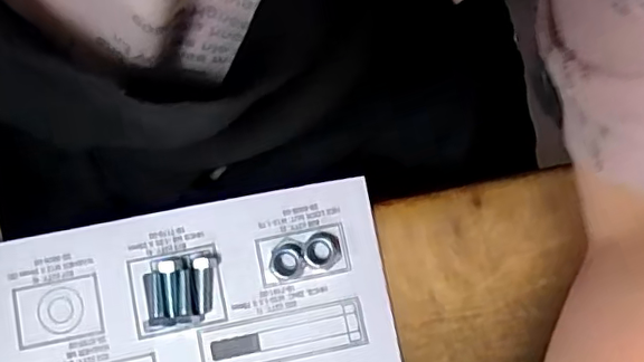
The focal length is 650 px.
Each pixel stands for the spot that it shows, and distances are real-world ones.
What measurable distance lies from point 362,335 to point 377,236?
0.055 meters

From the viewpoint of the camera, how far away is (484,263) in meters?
0.368

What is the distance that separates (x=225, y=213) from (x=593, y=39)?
23.1cm

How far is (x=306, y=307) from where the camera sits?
35.7 centimetres

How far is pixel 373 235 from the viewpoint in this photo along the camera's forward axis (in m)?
0.365

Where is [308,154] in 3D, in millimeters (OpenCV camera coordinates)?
(-10, -18, 444)

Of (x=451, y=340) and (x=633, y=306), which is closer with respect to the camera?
(x=633, y=306)

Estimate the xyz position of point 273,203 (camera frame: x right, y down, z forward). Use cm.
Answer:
(-2.7, 1.3, 36.8)

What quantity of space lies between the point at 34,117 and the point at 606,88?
250mm

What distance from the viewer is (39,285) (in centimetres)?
35.7

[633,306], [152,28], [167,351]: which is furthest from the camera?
[167,351]

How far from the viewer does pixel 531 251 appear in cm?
36.8

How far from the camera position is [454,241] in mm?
368

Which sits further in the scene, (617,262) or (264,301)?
(264,301)

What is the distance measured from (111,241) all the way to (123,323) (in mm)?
45

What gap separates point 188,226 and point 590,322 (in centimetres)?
22.1

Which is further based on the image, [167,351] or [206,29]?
[167,351]

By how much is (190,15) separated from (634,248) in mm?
172

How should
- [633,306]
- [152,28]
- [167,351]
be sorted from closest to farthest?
[633,306]
[152,28]
[167,351]

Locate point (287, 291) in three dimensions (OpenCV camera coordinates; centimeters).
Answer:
(-1.9, 6.1, 35.9)

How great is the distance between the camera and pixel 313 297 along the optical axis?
358mm

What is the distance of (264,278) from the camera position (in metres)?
0.360

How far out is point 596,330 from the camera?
8.47 inches
